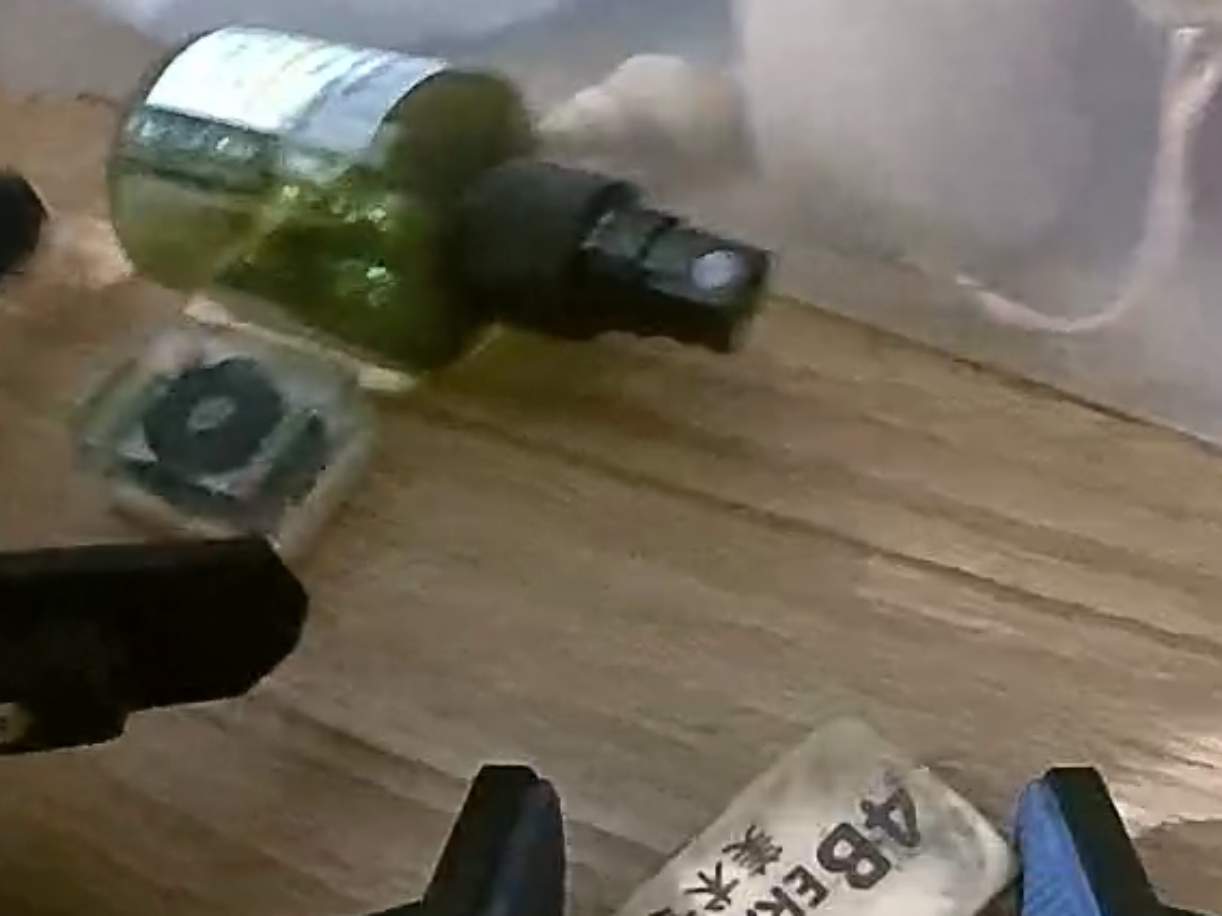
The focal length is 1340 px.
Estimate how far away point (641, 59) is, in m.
0.166
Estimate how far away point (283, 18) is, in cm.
19.3
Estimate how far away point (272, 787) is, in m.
0.142
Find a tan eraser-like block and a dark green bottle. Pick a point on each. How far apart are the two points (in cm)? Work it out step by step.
Tan eraser-like block: at (841, 871), depth ≈ 11.7 cm
Dark green bottle: at (373, 199), depth ≈ 15.6 cm
Offset in the image plane ≈ 8.9 cm
Depth offset = 15.6 - 11.7 = 3.9 cm
Distance = √(offset in the image plane² + depth offset²) = √(8.9² + 3.9²) = 9.7 cm
